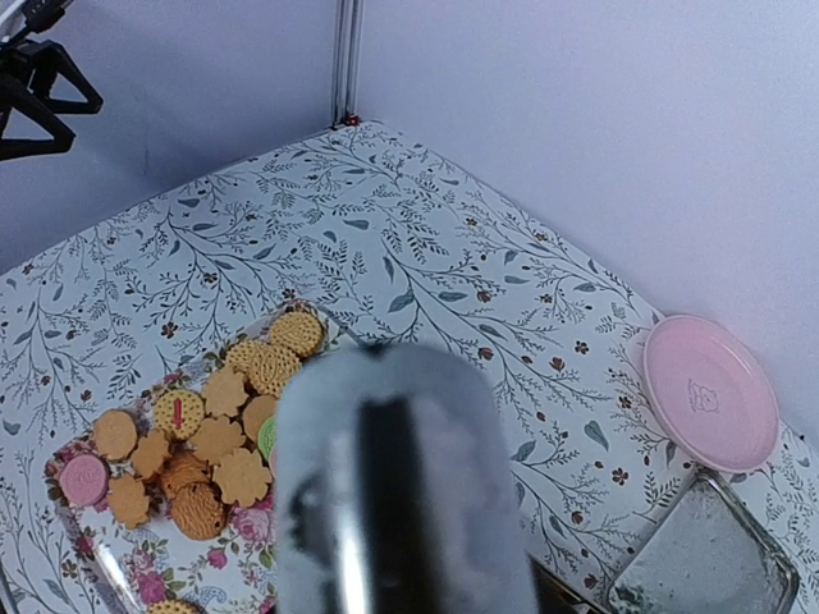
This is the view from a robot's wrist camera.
### What would the camera-frame (x right, y up, z forward) coordinates of the golden cookie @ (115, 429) be, in cm, if you shifted the origin to the gripper's fingertips?
(-23.6, -4.6, 18.9)

